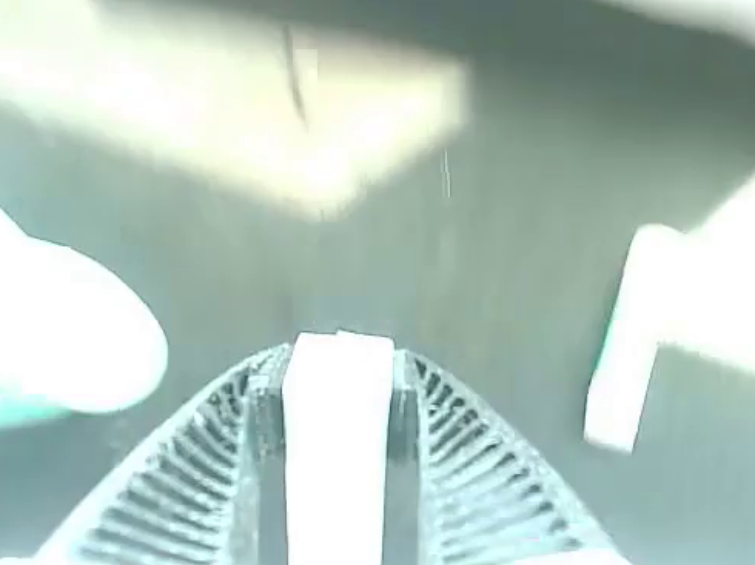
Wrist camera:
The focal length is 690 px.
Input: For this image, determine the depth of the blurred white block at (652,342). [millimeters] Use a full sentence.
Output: From the lens, the blurred white block at (652,342) is about 306 mm away.
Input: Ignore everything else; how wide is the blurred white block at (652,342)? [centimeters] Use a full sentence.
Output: From the image, the width of the blurred white block at (652,342) is estimated at 2.2 cm.
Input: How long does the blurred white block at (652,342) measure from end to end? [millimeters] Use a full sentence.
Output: The estimated length of the blurred white block at (652,342) is 104 mm.
